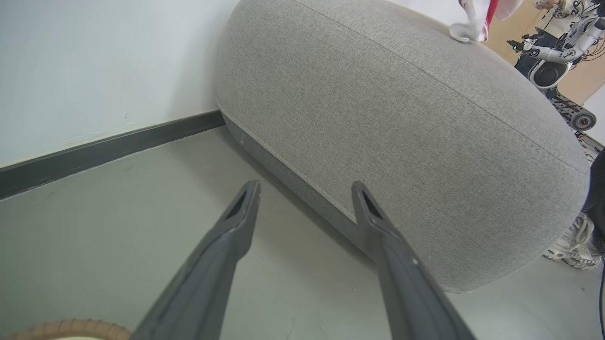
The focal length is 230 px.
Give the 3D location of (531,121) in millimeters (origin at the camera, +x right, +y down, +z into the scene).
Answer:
(245, -63, 235)

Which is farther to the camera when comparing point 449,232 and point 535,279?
point 535,279

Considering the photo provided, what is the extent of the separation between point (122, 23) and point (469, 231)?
0.519 metres

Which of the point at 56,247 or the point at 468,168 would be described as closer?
the point at 468,168

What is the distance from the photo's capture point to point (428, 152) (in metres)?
0.258

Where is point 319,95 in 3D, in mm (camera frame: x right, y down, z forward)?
(20, -113, 302)

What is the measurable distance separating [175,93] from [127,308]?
35.9 cm

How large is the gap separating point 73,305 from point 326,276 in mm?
345

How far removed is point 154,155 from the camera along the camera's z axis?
0.433 metres

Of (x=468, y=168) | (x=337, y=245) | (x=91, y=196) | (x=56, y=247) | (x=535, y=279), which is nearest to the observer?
(x=468, y=168)

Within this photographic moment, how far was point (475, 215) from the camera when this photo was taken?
0.827 ft

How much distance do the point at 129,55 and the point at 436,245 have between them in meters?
0.508

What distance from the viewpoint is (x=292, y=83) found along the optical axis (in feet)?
1.038

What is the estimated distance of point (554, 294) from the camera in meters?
0.558

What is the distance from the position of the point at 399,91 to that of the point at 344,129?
7.8cm

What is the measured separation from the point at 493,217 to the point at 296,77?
293mm

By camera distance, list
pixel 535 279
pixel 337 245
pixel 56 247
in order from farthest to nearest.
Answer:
pixel 535 279, pixel 337 245, pixel 56 247

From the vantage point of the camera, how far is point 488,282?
0.294m

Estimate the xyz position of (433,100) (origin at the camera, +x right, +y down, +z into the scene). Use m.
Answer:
(0.142, -0.088, 0.249)

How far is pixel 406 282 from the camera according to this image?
6.6 cm

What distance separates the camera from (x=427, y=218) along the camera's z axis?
28.4 cm

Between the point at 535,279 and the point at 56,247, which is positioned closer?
the point at 56,247

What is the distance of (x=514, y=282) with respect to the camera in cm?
54.9
